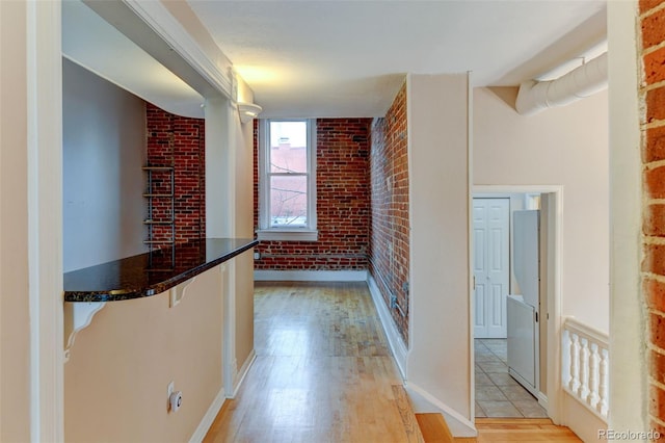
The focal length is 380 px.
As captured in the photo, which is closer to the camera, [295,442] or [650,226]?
[650,226]

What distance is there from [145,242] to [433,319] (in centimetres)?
508

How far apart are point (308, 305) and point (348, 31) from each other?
12.5 feet

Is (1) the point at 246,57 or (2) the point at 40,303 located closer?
(2) the point at 40,303

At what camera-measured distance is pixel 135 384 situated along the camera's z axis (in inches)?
58.6

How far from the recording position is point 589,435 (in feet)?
9.63

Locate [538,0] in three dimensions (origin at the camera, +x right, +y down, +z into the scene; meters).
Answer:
(1.02, -1.09, 1.86)

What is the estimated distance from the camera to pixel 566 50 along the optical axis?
2.46 metres

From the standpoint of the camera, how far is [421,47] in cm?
239

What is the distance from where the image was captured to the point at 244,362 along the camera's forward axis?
9.91ft

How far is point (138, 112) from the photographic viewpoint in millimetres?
5922

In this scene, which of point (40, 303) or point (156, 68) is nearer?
point (40, 303)

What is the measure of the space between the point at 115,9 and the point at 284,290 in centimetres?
507

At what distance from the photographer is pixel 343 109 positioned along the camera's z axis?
393 cm

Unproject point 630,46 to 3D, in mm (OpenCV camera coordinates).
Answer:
(608, -357, 769)

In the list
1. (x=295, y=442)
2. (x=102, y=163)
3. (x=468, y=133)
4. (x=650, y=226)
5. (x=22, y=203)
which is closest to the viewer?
(x=650, y=226)

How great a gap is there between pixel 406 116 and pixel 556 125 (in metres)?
1.37

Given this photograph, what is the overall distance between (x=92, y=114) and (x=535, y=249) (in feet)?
17.1

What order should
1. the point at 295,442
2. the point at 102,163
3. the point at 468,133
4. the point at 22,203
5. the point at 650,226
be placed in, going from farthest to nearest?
the point at 102,163
the point at 468,133
the point at 295,442
the point at 22,203
the point at 650,226

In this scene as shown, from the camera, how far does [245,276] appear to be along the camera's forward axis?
3111mm

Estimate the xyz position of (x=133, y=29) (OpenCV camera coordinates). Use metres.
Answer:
(-0.82, -0.79, 1.56)

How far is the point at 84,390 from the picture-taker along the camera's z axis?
1.16 m

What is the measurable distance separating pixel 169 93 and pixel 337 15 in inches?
69.5
